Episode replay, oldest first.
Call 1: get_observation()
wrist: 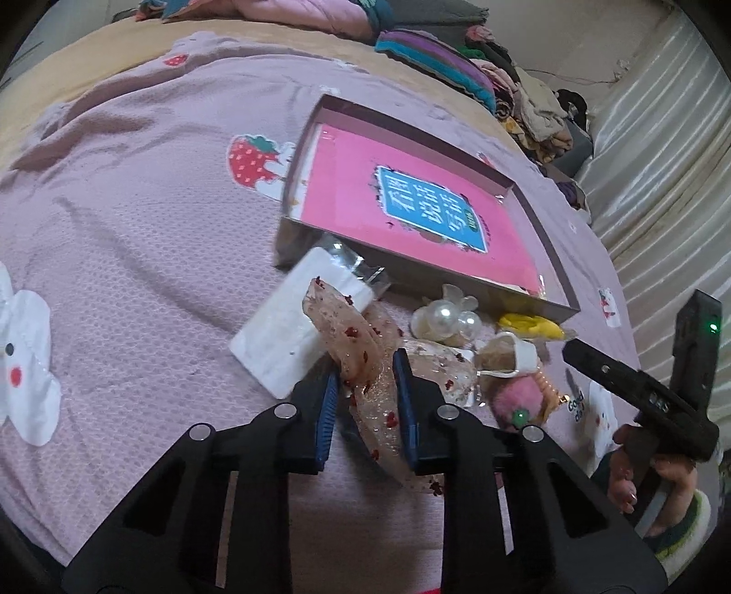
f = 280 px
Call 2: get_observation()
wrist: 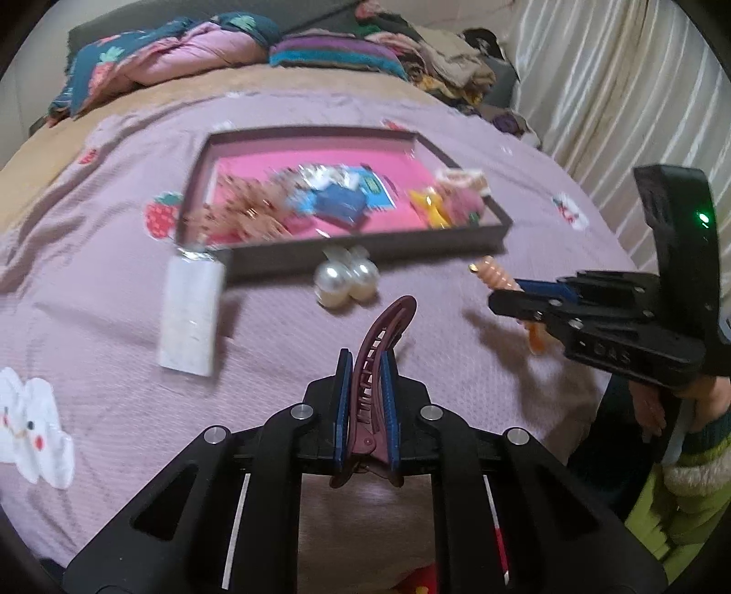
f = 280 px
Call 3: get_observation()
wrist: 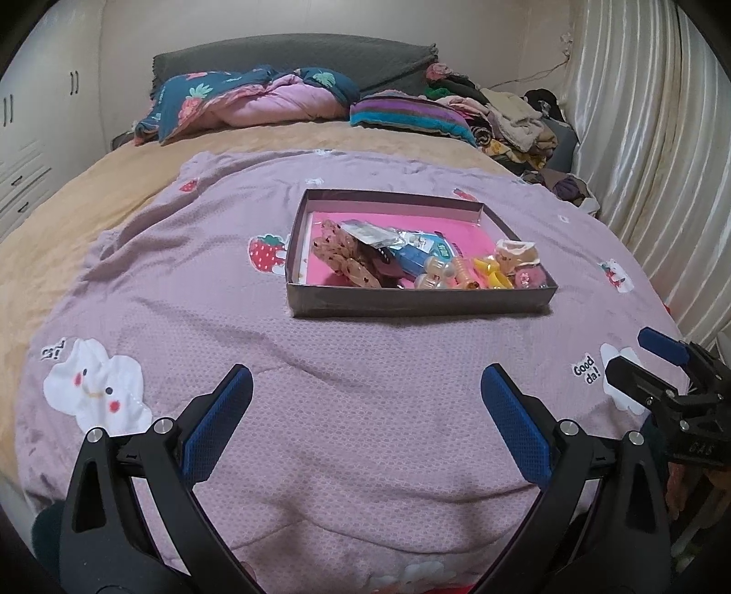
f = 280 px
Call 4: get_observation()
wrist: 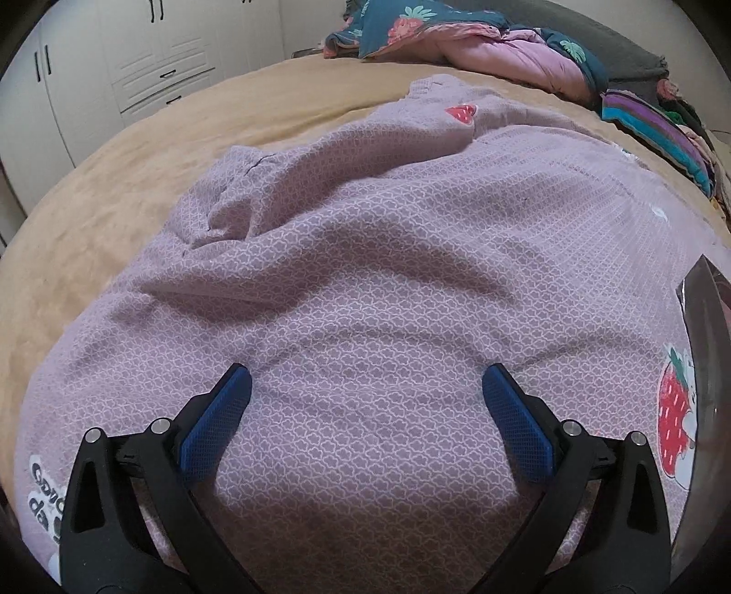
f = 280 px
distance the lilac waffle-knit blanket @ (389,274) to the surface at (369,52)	1.085 meters
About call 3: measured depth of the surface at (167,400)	0.177 meters
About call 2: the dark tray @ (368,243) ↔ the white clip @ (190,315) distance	0.133 meters
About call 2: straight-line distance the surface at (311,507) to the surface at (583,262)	0.444 meters
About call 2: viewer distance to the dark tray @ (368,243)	0.206 meters
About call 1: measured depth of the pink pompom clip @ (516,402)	0.165 meters
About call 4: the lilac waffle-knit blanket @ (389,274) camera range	0.116 meters
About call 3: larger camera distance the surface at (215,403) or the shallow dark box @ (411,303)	the shallow dark box @ (411,303)
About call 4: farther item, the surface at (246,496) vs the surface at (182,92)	the surface at (182,92)
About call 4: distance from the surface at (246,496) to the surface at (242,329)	0.066 meters
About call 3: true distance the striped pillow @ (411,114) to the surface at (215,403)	1.344 meters
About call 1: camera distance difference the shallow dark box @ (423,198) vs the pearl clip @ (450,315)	0.103 meters
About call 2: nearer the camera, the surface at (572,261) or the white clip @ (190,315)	the white clip @ (190,315)
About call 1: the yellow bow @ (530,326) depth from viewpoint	0.201 meters
